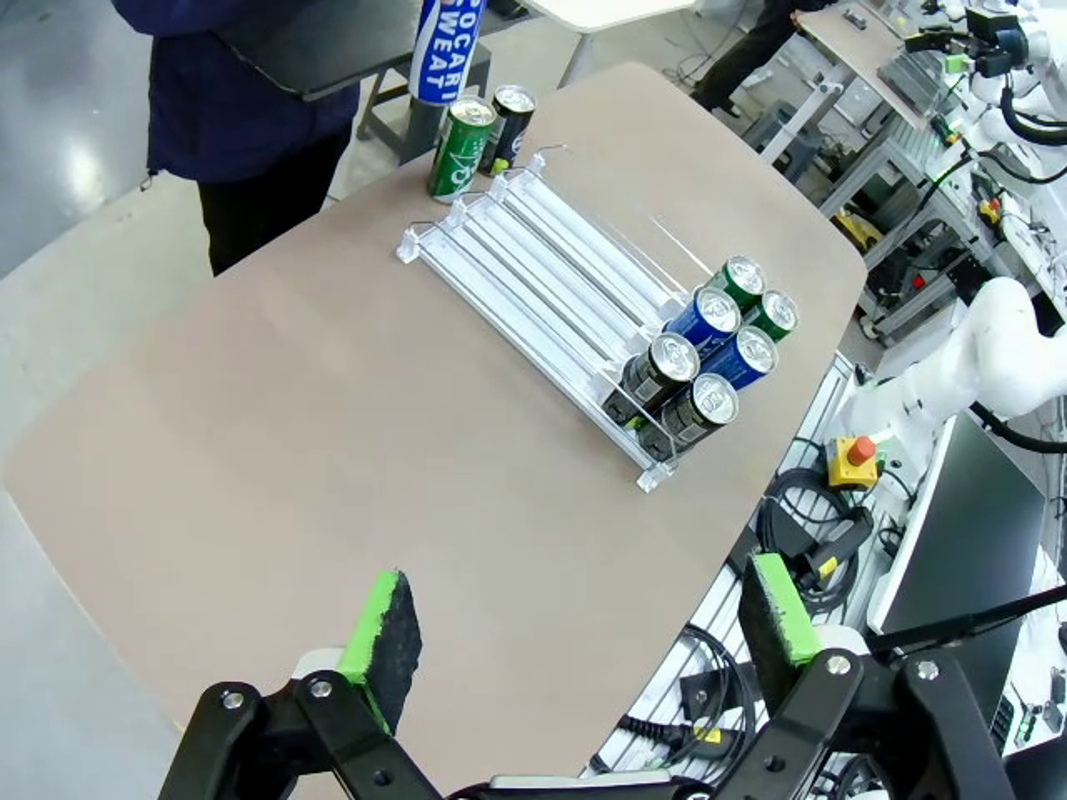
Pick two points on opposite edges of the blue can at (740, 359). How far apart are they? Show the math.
True span ≈ 4.8 cm
Edge pixels: (725, 344), (759, 379)
Span in pixels = √((759 − 725)² + (379 − 344)²) = 49 px
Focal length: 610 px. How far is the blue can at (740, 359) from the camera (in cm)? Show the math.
Distance from the camera = focal length × true span ÷ span in pixels = 610 × 4.8 ÷ 49 = 59.8 cm
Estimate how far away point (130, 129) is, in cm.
162.1
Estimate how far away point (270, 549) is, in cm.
48.3
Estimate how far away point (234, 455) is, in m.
0.504
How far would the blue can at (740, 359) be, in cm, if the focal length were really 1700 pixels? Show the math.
Distance from the camera = focal length × true span ÷ span in pixels = 1700 × 4.8 ÷ 49 = 166.5 cm
